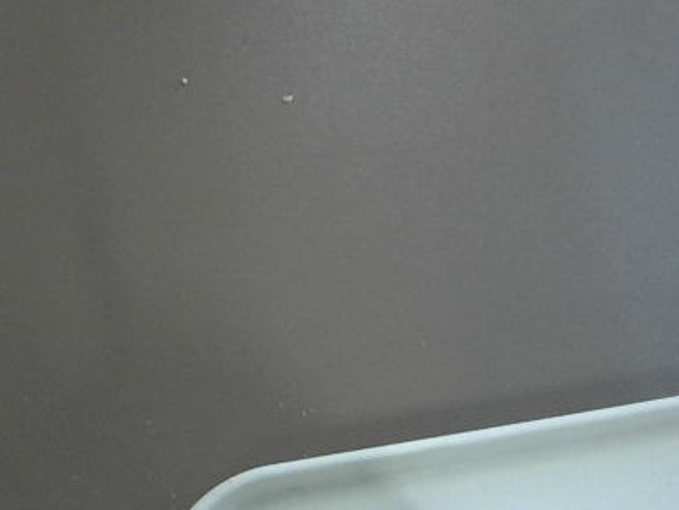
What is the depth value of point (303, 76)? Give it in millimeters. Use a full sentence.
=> The camera is separated from point (303, 76) by 251 millimeters.
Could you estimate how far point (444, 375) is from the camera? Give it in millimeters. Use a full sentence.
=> Point (444, 375) has a depth from the camera of 241 millimeters.
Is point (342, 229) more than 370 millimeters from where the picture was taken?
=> no
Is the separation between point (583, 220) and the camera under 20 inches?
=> yes
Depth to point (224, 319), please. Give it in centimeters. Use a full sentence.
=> Relative to the camera, point (224, 319) sits at a depth of 22.9 centimeters.
